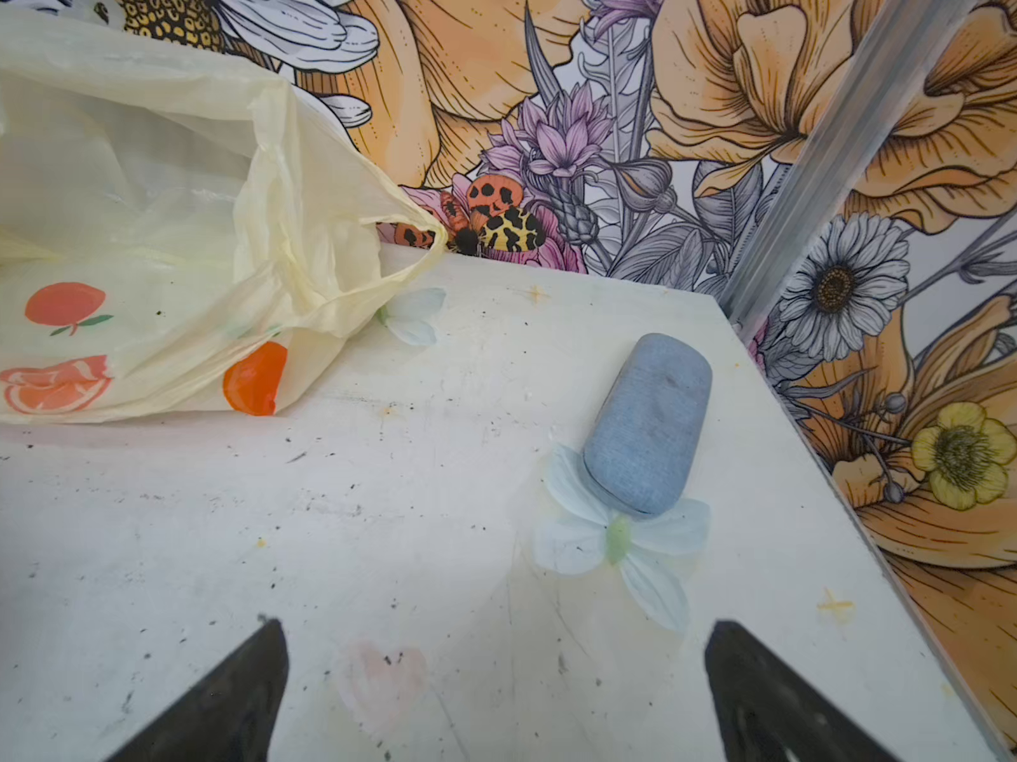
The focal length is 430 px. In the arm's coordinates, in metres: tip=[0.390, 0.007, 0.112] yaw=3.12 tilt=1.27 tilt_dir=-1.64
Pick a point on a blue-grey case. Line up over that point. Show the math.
Blue-grey case: at (646, 423)
Spot straight below the gripper: (453, 747)
Error right in the image ≈ 0.105 m
Error up in the image ≈ 0.144 m
Image right, in the arm's axes = (cos(yaw), sin(yaw)) = (cos(3.12), sin(3.12)) = (-1.000, 0.022)
Image up, in the arm's axes = (-sin(yaw), cos(yaw)) = (-0.022, -1.000)
Move = error right × image right + error up × image up = 0.105 × (-1.000, 0.022) + 0.144 × (-0.022, -1.000) = (-0.108, -0.142) m
Goal = tip + move = (0.390, 0.007) + (-0.108, -0.142) = (0.282, -0.135) m
Length of the move = √((-0.108)² + (-0.142)²) = 0.178 m
Already lined up (within 0.02 m)? 0.178 ≥ 0.02, so no
